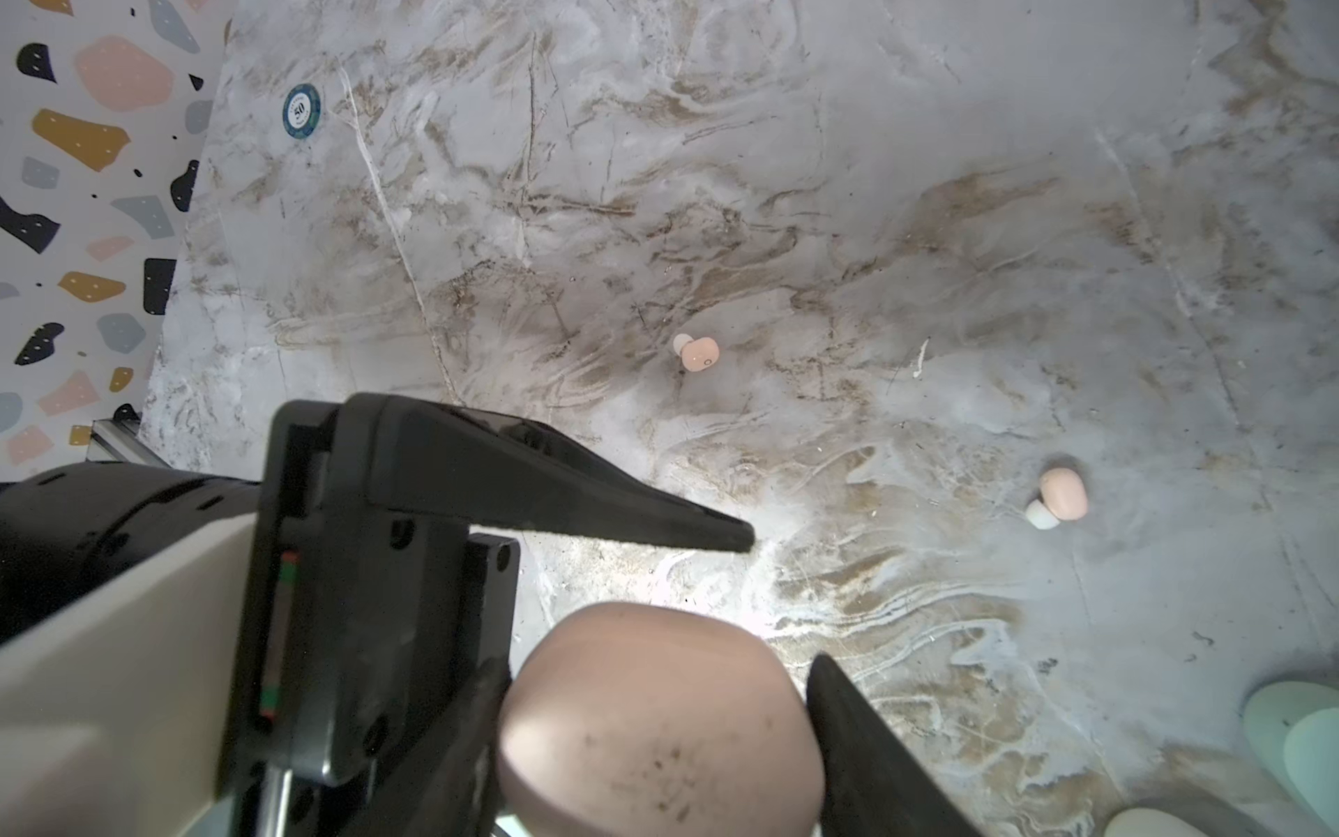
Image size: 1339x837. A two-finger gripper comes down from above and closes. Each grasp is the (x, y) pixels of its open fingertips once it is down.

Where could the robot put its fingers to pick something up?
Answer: [[1006, 481], [1104, 520]]

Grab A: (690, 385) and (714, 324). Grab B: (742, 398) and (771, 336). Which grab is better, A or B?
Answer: A

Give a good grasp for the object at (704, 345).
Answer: [[690, 390], [702, 318]]

